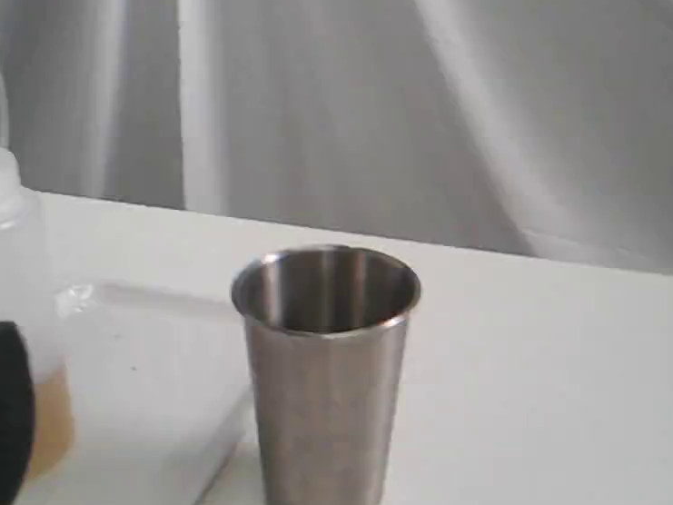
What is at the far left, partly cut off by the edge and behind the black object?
a translucent plastic bottle
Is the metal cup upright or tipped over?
The metal cup is standing upright.
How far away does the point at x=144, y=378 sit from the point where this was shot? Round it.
~0.51 m
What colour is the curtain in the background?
grey
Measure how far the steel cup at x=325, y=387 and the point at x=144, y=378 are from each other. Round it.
~0.20 m
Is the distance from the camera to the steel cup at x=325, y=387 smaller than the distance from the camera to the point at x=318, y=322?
yes
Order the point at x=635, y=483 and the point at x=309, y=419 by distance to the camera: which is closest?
the point at x=309, y=419
